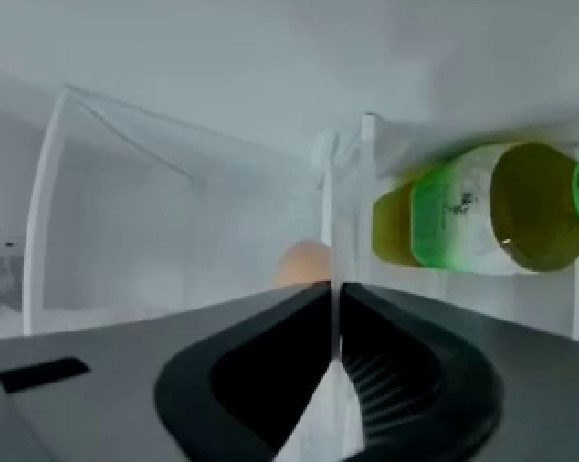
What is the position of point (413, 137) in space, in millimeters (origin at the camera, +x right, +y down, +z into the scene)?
(86, -63, 172)

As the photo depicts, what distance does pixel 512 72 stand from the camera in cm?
8.2

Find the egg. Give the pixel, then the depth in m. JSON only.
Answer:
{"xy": [304, 263], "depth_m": 0.159}

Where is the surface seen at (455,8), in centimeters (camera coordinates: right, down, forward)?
(5.2, -7.1, 5.9)

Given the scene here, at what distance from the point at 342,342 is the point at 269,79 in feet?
0.41

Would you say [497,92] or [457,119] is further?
[457,119]

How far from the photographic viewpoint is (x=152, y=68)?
12.3 cm

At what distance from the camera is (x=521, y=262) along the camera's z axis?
0.422 feet

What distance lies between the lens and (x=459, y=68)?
0.294 feet

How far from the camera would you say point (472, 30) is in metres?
0.07

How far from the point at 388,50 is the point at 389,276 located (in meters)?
0.34

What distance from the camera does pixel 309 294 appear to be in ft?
0.36

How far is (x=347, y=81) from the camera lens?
11.6 cm

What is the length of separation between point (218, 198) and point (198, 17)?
35.8 centimetres

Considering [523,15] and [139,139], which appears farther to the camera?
[139,139]

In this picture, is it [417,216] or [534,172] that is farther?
[417,216]

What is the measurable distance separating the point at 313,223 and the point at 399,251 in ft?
0.56

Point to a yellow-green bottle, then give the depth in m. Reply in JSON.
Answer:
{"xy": [505, 207], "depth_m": 0.129}

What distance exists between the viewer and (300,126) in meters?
0.18
